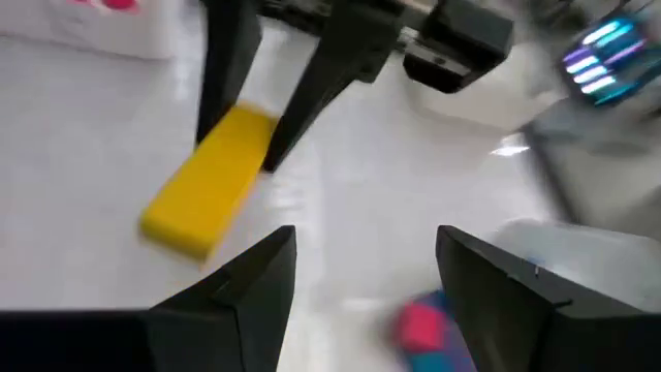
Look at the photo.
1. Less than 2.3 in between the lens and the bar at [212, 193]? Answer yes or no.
No.
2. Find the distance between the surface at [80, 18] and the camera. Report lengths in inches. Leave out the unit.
13.1
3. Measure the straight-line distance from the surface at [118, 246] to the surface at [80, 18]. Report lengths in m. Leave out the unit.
0.239
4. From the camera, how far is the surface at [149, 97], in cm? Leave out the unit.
36.4
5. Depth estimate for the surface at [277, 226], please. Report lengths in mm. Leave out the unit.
327
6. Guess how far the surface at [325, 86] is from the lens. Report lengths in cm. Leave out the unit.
14.2
